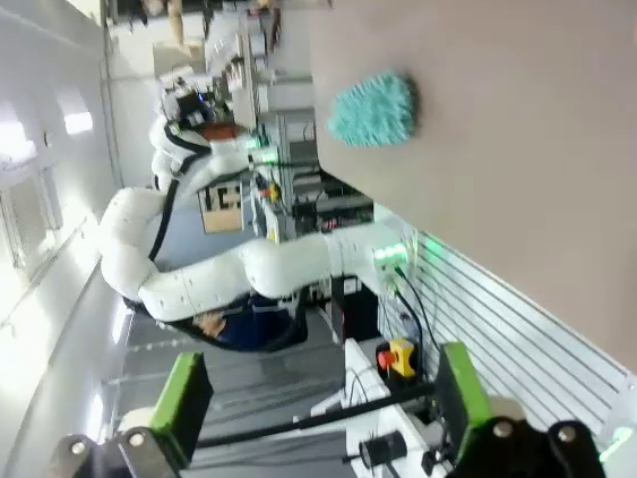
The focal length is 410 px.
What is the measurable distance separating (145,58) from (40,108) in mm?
2547

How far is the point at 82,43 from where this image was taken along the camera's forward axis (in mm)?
3898

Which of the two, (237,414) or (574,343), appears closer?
(574,343)

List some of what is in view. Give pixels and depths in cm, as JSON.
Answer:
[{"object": "duster", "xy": [372, 109], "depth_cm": 64.2}]

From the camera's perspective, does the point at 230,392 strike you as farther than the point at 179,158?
Yes

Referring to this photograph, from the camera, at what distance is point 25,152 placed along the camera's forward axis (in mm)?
2471

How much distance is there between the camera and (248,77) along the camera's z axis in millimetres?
2076

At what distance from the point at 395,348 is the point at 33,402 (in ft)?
7.887

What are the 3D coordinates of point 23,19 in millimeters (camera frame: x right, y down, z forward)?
(-2402, -1793, 2358)

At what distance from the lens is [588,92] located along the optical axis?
0.945 feet

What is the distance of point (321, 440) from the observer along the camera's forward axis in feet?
10.289

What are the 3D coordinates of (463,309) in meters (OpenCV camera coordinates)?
(0.297, 0.145, 0.796)

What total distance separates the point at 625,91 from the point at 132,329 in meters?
5.261

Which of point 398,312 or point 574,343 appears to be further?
point 398,312

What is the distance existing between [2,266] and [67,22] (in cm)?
295.0

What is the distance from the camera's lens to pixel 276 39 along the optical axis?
4842 mm

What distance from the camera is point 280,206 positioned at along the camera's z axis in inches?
97.65

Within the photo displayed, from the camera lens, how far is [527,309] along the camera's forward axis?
608 millimetres
